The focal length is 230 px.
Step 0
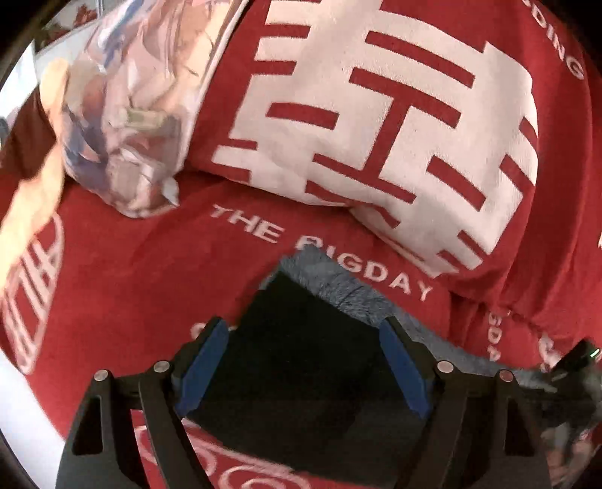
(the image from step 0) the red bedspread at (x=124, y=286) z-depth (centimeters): 20.3
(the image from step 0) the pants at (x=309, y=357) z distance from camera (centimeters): 19.3
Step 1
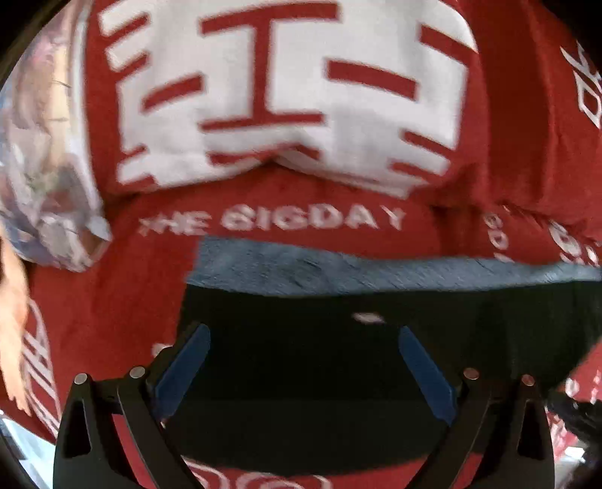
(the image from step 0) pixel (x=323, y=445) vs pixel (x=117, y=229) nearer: pixel (x=323, y=445)
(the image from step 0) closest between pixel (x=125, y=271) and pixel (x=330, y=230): pixel (x=125, y=271)
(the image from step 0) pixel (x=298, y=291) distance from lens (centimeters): 22.3
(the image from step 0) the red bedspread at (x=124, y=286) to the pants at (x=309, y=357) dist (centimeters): 21.4
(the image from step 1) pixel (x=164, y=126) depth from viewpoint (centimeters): 17.5
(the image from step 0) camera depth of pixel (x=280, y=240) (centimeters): 28.5
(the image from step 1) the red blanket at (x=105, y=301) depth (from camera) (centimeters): 18.3
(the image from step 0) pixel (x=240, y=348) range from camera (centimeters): 19.0
